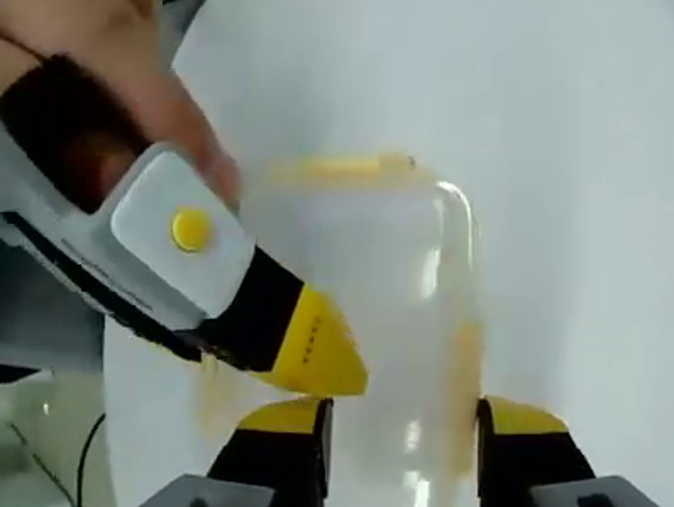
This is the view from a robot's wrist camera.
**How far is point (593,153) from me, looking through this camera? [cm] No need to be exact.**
17

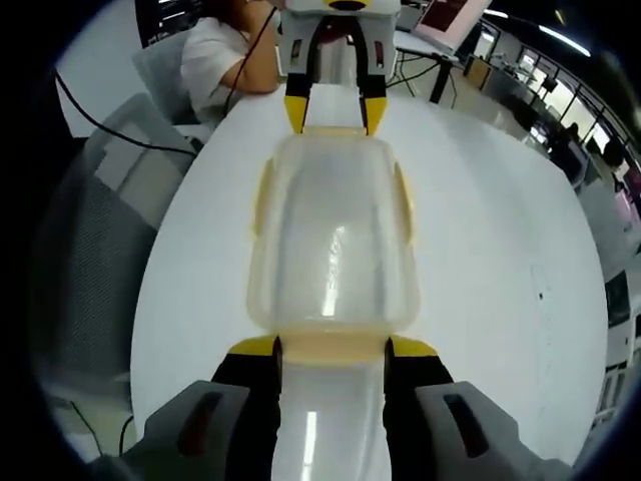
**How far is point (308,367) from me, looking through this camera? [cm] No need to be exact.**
18

